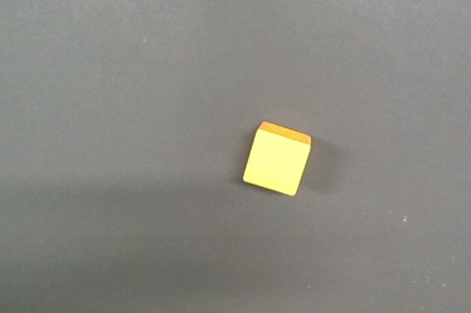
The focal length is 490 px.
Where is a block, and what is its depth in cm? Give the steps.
Pixel: (276, 157)
Opposite edges: (250, 150), (304, 168)
Span in pixels = √((304 − 250)² + (168 − 150)²) = 57 px
True span ≈ 5.1 cm
Depth = focal length × true span ÷ span in pixels = 490 × 5.1 ÷ 57 = 43.8 cm
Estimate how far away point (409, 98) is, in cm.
47.2
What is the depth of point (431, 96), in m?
0.471
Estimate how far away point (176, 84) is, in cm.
47.1
